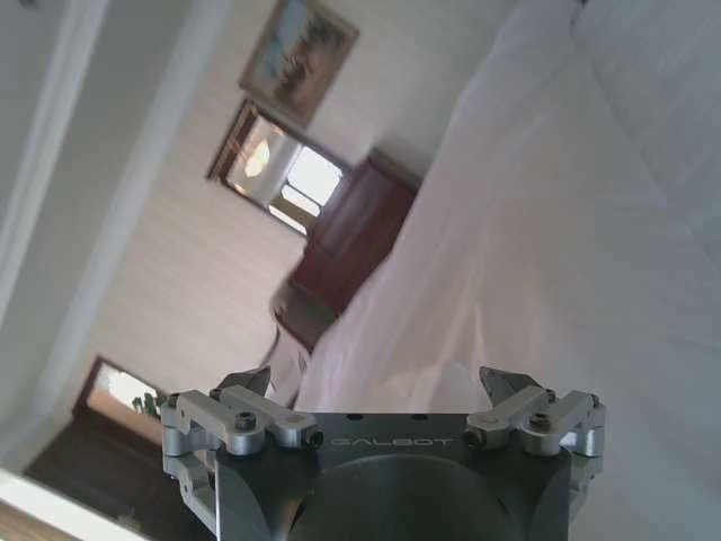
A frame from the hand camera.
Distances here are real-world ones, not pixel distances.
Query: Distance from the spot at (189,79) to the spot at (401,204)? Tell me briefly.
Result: roughly 1.84 meters
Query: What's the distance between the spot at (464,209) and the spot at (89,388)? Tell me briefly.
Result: Around 5.02 meters.
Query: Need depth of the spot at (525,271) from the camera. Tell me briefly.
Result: Depth: 0.38 meters.
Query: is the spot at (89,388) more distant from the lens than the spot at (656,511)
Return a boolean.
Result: True
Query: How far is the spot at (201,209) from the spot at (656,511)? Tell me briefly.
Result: approx 3.77 meters
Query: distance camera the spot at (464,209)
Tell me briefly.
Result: Approximately 0.57 meters.
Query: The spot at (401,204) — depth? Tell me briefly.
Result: About 3.02 meters from the camera.
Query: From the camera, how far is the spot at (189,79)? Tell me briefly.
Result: 3.26 meters, roughly.
